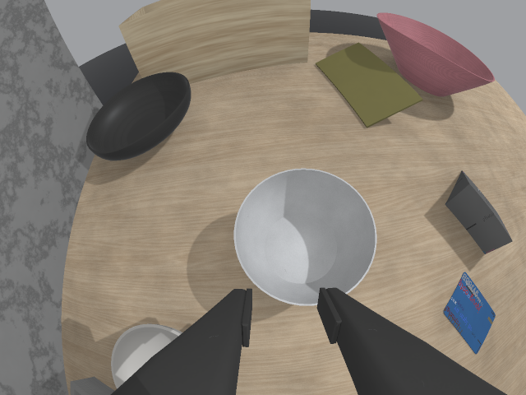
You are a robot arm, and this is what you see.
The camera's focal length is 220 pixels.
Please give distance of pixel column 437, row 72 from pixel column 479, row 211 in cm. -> 22
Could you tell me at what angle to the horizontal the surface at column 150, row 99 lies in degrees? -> 33
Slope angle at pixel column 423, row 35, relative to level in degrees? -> 56
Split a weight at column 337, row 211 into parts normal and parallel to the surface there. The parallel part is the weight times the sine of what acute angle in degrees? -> 63
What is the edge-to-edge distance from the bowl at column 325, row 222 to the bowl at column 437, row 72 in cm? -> 26
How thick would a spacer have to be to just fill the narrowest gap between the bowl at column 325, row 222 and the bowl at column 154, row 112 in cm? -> 13
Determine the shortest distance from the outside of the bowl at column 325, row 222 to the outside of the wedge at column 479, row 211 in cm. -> 13
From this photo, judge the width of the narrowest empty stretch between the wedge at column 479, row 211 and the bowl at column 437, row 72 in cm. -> 15
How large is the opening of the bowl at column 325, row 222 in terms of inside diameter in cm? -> 9
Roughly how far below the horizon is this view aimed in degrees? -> 62
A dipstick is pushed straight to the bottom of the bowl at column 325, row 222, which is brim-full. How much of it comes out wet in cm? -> 4
